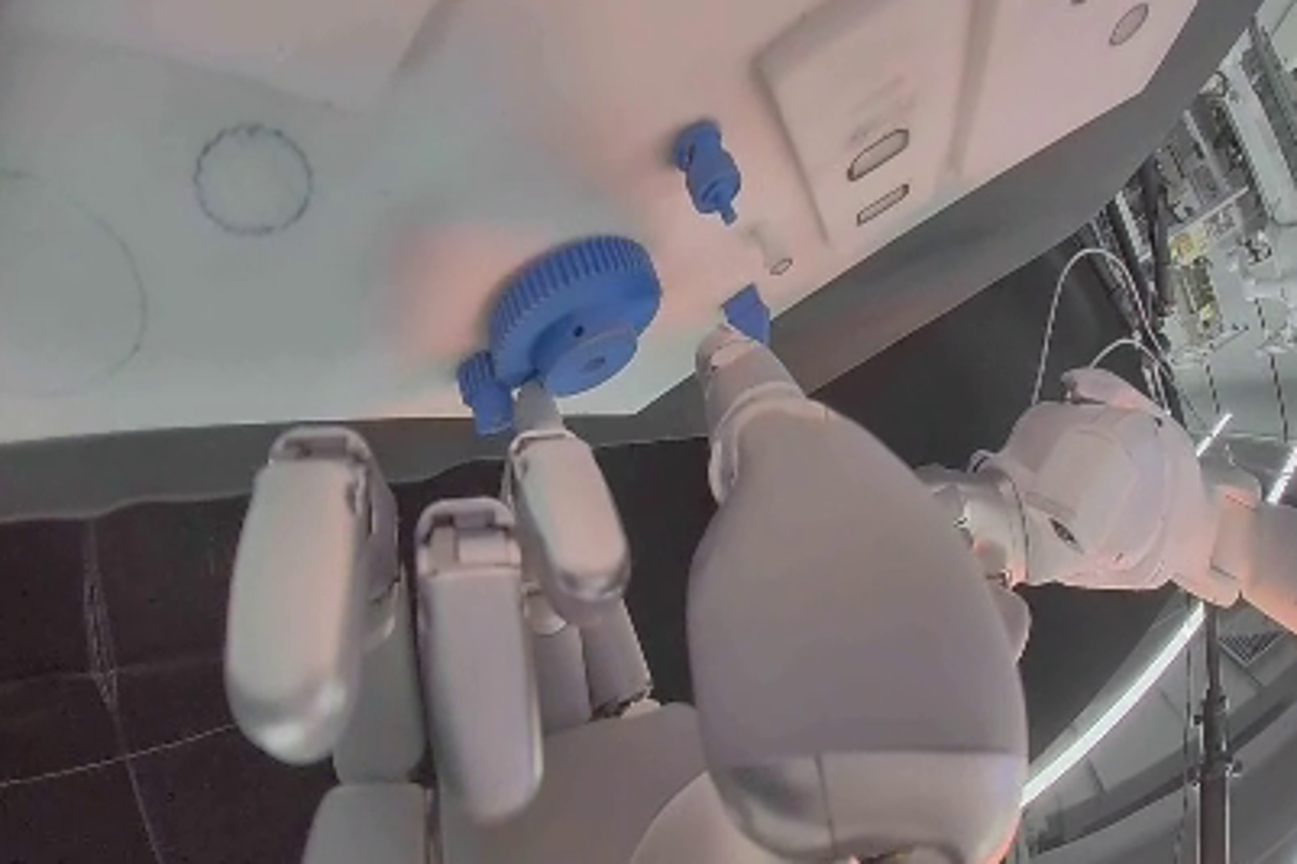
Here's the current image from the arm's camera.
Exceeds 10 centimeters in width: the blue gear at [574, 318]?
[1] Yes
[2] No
[2]

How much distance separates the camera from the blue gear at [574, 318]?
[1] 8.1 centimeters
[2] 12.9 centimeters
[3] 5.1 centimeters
[2]

